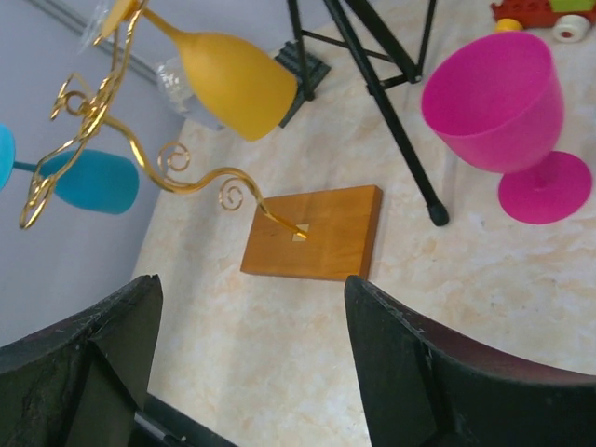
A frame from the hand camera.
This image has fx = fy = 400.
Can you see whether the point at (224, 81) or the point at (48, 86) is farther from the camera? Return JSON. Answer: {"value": "point at (48, 86)"}
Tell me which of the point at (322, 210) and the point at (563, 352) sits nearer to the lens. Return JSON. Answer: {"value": "point at (563, 352)"}
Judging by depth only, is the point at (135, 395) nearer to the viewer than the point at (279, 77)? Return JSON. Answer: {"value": true}
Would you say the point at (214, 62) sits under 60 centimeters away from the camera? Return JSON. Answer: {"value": true}
